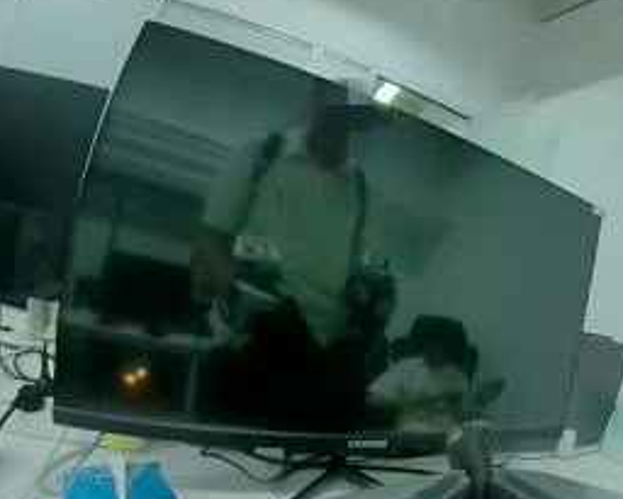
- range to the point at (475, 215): 38.9 centimeters
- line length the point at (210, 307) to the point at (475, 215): 29.1 centimeters
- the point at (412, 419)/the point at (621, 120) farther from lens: the point at (621, 120)
